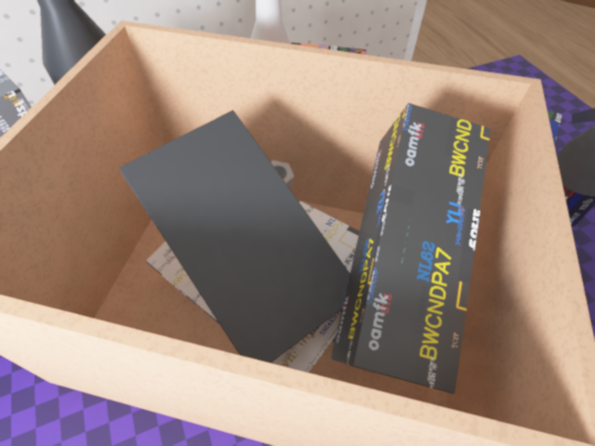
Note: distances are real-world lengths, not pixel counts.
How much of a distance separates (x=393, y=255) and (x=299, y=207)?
0.101 metres

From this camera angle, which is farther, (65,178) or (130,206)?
(130,206)

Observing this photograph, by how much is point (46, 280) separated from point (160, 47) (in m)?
0.249

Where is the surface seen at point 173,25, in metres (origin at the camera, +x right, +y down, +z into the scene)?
(-0.256, -0.408, 0.820)

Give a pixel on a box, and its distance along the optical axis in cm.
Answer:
[416, 251], 27.6 cm

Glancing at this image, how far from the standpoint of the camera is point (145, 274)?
0.473 m

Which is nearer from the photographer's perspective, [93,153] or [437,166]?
[437,166]

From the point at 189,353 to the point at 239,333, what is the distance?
0.107 m

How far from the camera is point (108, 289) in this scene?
0.456 m

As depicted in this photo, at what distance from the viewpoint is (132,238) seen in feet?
1.590

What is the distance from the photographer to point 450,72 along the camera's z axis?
1.153ft

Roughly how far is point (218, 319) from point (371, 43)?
37.76 inches

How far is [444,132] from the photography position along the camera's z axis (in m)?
0.304

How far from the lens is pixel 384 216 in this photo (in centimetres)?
28.0

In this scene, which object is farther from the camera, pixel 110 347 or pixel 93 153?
pixel 93 153

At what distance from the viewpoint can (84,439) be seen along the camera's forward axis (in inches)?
14.64

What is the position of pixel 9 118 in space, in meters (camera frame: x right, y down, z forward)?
(-0.276, -0.100, 0.381)

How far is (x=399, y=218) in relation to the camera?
28.1cm
